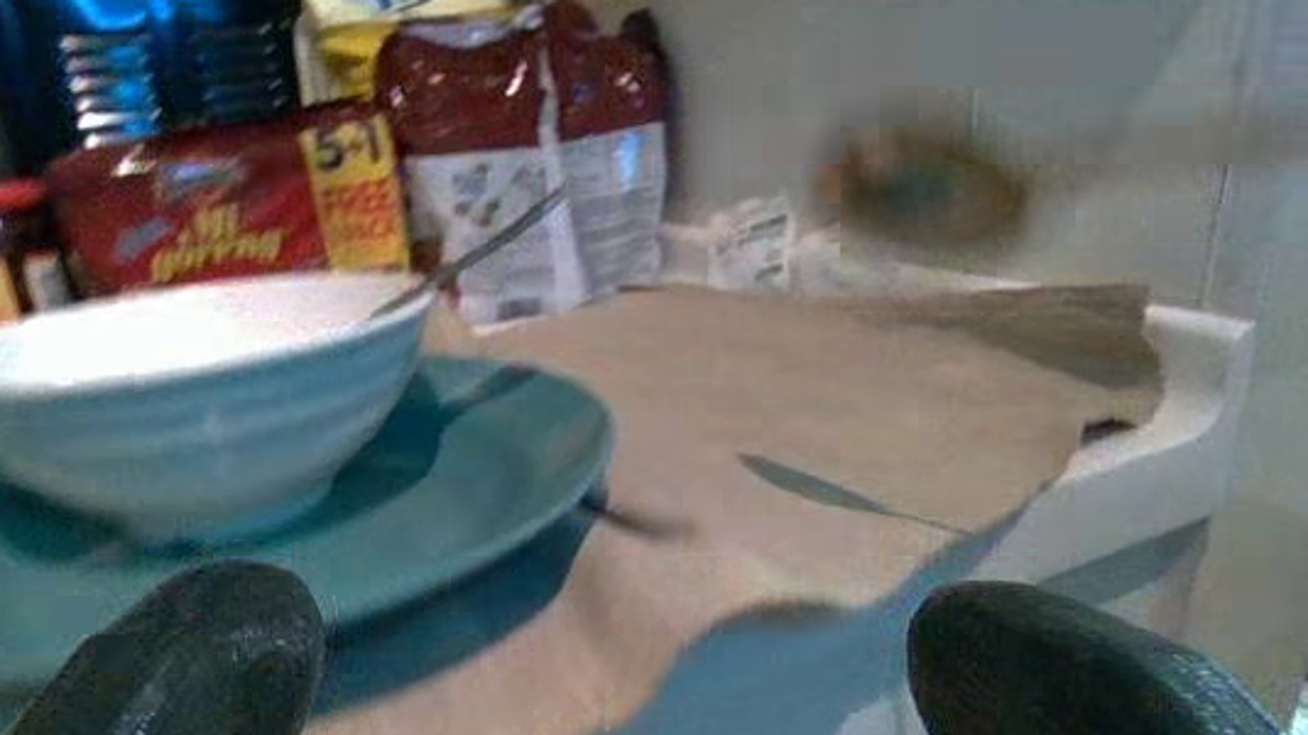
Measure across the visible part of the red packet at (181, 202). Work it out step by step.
Physical size ≈ 17.7 cm
Endpoints: (57, 213), (399, 184)
Apparent size = √((399 - 57)² + (213 - 184)²) = 343 px
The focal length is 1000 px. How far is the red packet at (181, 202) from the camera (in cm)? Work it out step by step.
Distance = focal length × physical size / apparent size = 1000 × 17.7 / 343 = 51.6 cm
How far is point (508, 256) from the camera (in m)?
0.57
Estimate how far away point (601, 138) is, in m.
0.57
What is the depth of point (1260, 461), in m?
0.35
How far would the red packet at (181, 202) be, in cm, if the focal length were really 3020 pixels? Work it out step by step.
Distance = focal length × physical size / apparent size = 3020 × 17.7 / 343 = 155.8 cm
